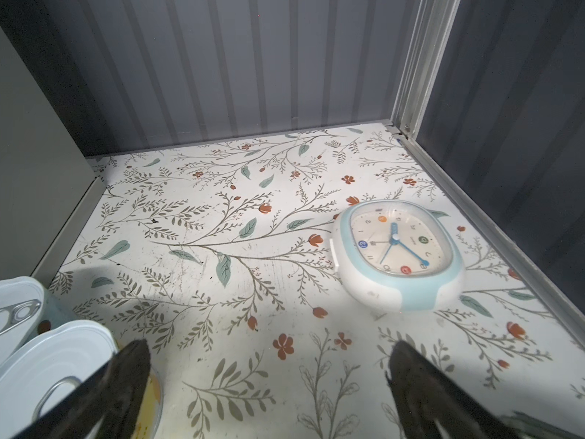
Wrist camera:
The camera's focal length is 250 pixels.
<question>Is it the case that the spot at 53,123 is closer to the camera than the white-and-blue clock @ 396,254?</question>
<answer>no</answer>
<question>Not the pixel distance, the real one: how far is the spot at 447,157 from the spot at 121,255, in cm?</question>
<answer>47.0 cm</answer>
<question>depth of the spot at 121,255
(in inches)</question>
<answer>10.0 in</answer>
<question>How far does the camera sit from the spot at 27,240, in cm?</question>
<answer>21.4 cm</answer>
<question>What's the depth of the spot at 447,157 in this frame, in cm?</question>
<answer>40.6 cm</answer>
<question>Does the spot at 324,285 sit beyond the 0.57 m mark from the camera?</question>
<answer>no</answer>
